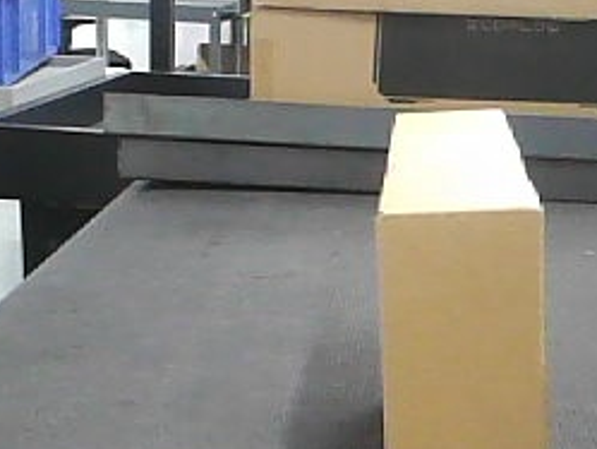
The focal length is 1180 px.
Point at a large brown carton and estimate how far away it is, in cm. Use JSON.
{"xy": [459, 212], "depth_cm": 38.7}
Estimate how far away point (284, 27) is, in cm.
109.1
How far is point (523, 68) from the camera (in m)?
1.08
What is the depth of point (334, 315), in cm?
75.0
